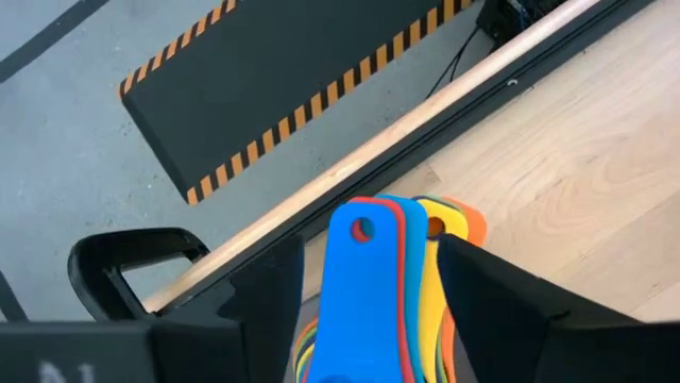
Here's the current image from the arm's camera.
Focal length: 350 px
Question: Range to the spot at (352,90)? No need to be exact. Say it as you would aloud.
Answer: forty-three inches

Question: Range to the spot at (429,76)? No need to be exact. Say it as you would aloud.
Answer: forty-one inches

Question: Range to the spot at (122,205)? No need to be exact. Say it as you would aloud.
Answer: forty-six inches

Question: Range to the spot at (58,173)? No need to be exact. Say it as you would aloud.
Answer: forty-seven inches

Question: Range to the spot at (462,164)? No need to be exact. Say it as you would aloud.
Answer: nine inches

